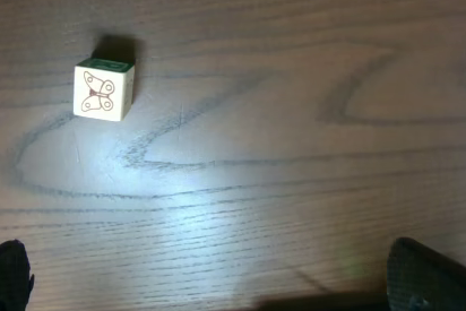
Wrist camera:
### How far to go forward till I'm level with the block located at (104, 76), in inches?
5.3

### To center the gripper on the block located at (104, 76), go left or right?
left

